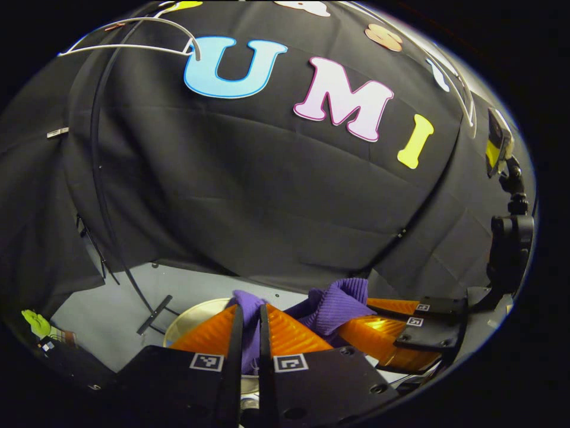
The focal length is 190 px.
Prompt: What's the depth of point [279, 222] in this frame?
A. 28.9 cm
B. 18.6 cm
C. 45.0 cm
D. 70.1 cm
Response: D. 70.1 cm

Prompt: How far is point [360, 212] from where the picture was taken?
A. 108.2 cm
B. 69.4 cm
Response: B. 69.4 cm

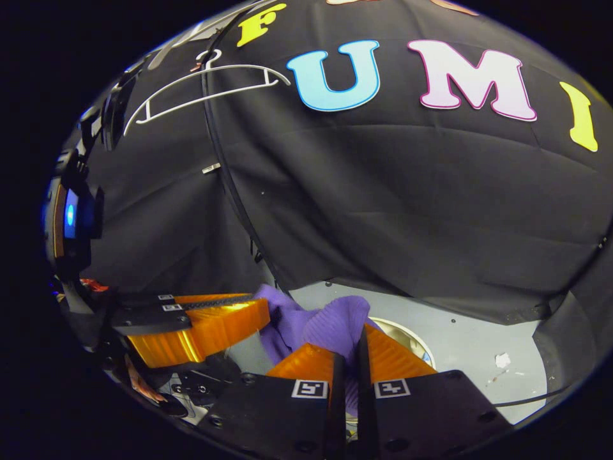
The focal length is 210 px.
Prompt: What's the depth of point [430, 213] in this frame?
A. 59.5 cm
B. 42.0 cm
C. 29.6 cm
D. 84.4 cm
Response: A. 59.5 cm

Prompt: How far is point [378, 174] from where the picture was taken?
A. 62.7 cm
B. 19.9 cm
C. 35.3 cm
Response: A. 62.7 cm

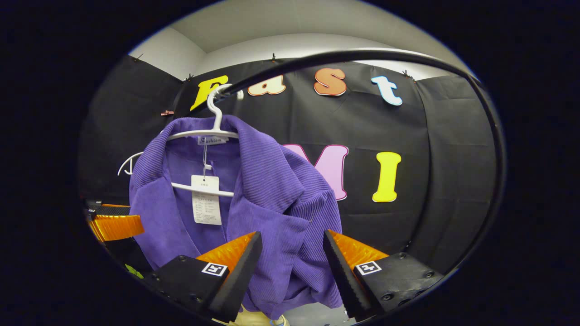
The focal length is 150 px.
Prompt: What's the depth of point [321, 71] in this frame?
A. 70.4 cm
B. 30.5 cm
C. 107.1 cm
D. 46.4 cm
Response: A. 70.4 cm

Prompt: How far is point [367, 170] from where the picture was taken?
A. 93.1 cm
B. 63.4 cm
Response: B. 63.4 cm

